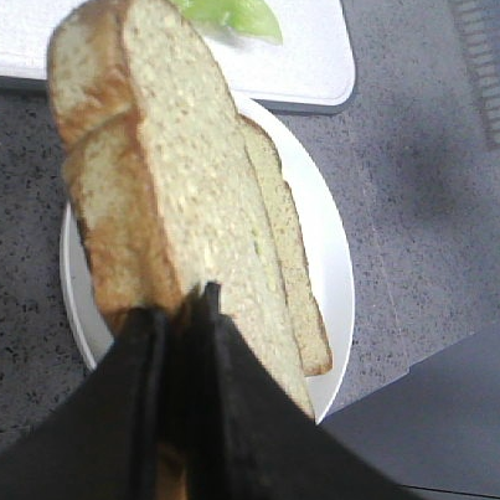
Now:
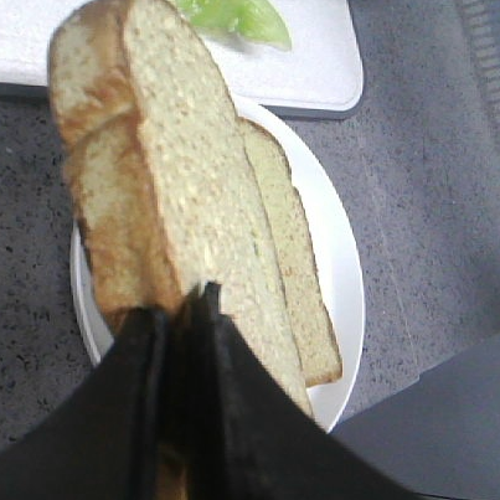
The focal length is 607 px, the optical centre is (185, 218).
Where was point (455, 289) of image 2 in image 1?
[445, 283]
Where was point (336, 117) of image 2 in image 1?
[328, 111]
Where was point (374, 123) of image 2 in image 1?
[365, 118]
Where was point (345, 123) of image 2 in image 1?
[336, 118]
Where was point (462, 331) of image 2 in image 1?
[451, 325]
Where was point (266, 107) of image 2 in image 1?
[256, 101]
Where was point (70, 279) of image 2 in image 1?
[59, 272]
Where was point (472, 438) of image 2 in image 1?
[463, 432]
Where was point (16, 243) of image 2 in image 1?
[5, 236]
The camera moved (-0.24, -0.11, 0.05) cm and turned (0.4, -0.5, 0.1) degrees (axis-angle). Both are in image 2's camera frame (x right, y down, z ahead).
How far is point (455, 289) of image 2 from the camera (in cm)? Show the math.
In image 1: (445, 283)
Lens distortion: small
With the camera's turn undone = (445, 283) rotated by (-0.4, 0.5, -0.1) degrees = (452, 287)
Shift in x = 452 − 455 = -3 px, too small to triangulate
Depth ≈ 45.6 cm
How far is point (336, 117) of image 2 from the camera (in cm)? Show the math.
In image 1: (328, 111)
Lens distortion: small
With the camera's turn undone = (328, 111) rotated by (-0.4, 0.5, -0.1) degrees = (333, 115)
Shift in x = 333 − 336 = -3 px, too small to triangulate
Depth ≈ 40.3 cm
